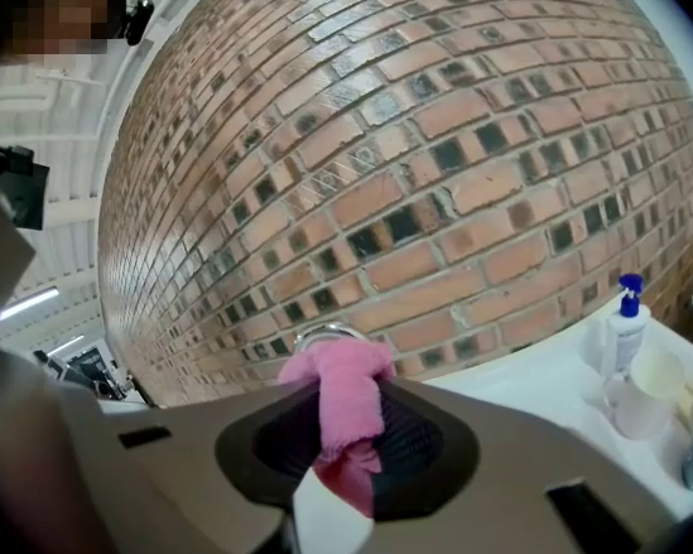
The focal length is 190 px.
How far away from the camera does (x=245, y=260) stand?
39.5cm

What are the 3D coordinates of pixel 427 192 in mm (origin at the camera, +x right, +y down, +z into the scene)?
(121, -127, 260)

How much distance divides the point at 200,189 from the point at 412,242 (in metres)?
0.512

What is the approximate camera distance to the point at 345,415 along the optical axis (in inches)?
3.20

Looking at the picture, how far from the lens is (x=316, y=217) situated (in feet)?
1.053

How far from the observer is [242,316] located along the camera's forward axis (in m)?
0.447

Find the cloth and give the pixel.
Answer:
(347, 403)

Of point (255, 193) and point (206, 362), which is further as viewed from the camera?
point (206, 362)

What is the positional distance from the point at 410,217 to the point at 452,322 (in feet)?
0.626

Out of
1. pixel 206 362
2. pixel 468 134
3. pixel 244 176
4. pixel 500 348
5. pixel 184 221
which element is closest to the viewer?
pixel 468 134

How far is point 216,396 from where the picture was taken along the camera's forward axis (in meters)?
0.682

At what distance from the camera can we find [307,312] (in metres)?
0.380

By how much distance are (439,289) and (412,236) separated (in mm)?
98

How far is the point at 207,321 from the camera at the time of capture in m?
0.513

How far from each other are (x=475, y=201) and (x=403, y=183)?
0.369ft

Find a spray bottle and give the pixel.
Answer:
(626,324)

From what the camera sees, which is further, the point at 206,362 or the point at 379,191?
the point at 206,362

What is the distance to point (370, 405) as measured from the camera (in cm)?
8.5

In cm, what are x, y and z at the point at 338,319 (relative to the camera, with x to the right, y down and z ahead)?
(-1.5, 8.3, 36.3)
